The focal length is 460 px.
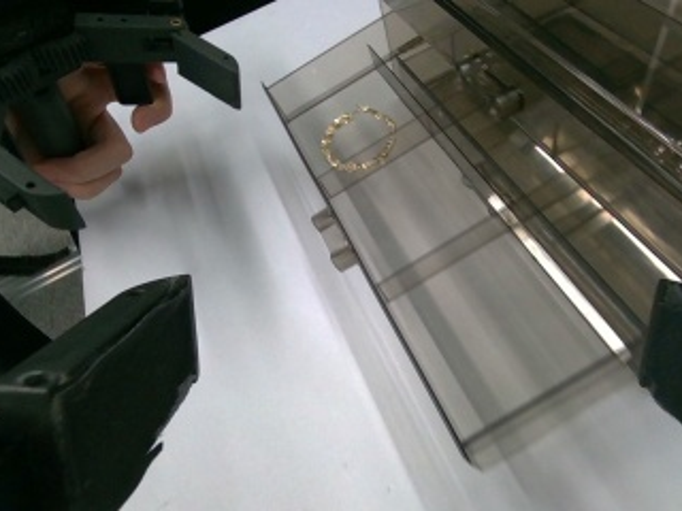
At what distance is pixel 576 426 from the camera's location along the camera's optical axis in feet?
0.609

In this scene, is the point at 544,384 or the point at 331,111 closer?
the point at 544,384

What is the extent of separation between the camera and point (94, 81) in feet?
0.891

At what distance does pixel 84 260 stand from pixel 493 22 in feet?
0.970

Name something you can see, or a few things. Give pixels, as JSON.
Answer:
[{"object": "gold bracelet", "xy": [361, 139]}]

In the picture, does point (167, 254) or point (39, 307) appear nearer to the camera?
point (167, 254)

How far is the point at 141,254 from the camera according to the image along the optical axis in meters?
0.315

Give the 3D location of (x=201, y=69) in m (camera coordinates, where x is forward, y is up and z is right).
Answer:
(0.230, 0.091, -0.068)

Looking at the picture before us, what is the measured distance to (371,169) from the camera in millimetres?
294

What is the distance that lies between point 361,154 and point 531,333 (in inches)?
6.19

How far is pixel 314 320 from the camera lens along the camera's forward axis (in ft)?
0.818

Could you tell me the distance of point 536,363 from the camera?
20.4 cm

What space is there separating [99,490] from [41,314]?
1.443 metres

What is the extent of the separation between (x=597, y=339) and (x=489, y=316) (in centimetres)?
4.9

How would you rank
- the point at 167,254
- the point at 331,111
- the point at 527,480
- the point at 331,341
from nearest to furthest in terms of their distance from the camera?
the point at 527,480
the point at 331,341
the point at 167,254
the point at 331,111

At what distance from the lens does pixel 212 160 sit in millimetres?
344

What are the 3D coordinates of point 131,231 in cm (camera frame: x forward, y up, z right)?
(33.1, 1.7, -14.5)

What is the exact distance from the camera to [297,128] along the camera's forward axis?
33.5 cm
